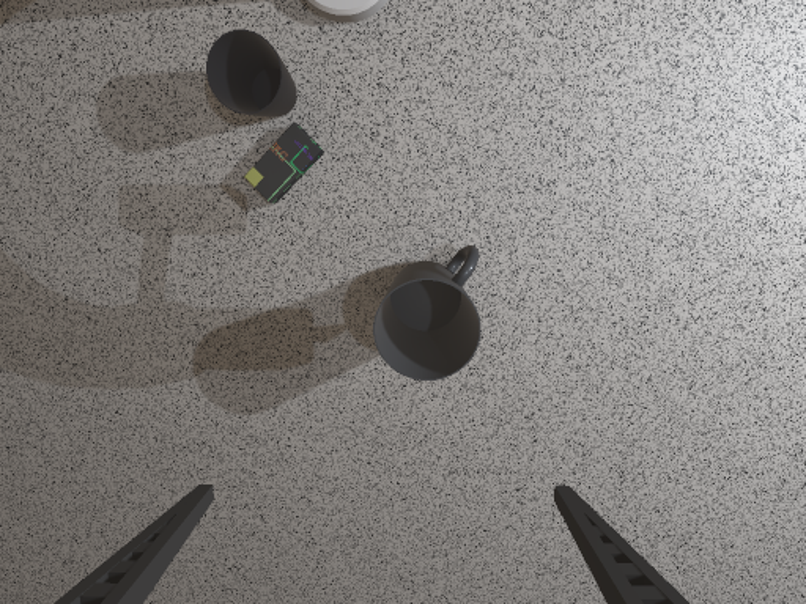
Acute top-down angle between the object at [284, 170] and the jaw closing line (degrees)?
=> 43
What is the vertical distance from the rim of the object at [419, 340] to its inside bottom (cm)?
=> 10.3
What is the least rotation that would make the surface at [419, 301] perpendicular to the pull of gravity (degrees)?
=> 0
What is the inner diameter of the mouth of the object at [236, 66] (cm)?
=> 5.5
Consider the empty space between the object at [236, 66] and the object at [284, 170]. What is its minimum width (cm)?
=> 1.1
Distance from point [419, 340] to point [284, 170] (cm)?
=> 19.7
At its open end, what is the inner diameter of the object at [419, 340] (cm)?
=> 7.8
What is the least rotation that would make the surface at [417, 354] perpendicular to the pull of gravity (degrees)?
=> 87
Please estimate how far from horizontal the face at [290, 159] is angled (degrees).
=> 0
